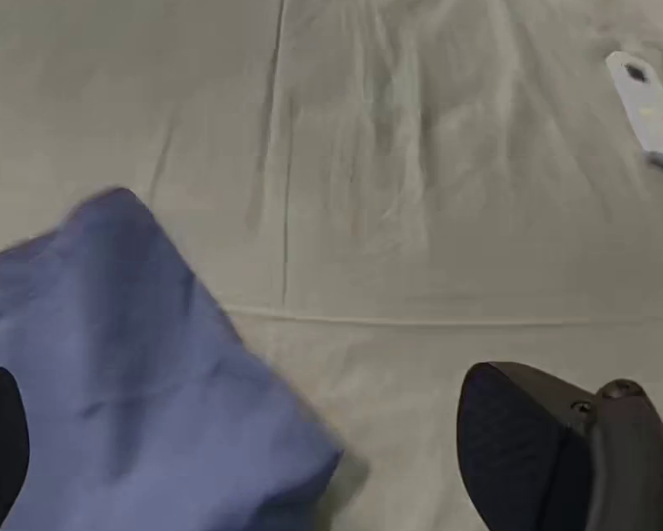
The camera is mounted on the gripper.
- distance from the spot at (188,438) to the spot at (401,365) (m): 0.099
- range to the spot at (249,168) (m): 0.261
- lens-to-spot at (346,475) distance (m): 0.191
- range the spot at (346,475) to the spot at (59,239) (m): 0.177
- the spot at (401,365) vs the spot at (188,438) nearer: spot at (188,438)
